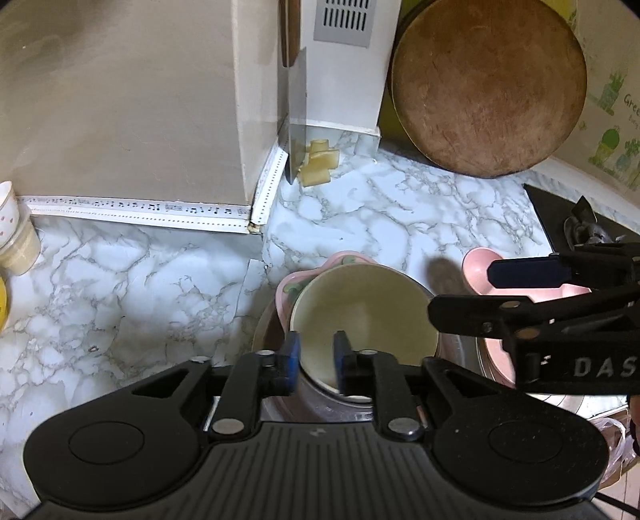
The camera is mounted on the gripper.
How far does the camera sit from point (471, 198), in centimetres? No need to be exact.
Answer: 47 centimetres.
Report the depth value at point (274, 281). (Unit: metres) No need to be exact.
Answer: 0.34 metres.
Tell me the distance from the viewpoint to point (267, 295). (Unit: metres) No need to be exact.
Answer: 0.33 metres.
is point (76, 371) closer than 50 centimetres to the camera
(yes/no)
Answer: Yes.
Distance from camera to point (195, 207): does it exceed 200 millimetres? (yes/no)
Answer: Yes.
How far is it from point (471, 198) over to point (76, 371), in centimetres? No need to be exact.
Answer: 64 centimetres.
